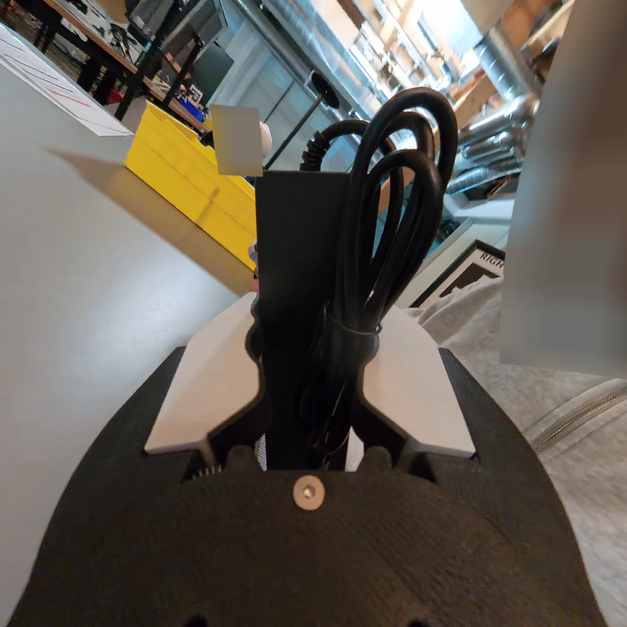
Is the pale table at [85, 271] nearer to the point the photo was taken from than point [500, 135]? yes
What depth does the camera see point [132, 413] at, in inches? 3 in
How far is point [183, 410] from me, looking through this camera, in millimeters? 70 mm
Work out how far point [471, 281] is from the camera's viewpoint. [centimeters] 83 cm
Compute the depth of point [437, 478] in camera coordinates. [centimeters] 6 cm
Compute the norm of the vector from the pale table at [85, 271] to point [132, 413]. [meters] 0.20 m
